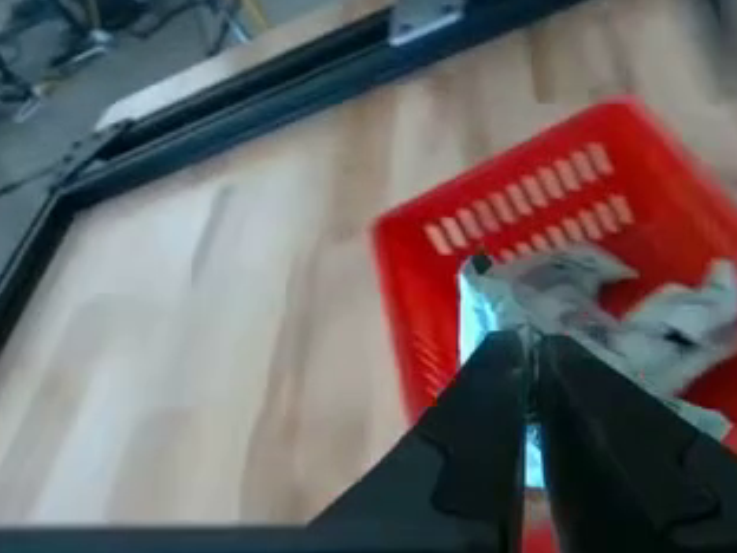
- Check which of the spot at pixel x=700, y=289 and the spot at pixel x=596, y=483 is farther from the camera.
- The spot at pixel x=700, y=289.
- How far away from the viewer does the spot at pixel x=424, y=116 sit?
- 44.8 centimetres.
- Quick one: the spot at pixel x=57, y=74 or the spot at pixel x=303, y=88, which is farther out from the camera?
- The spot at pixel x=57, y=74.
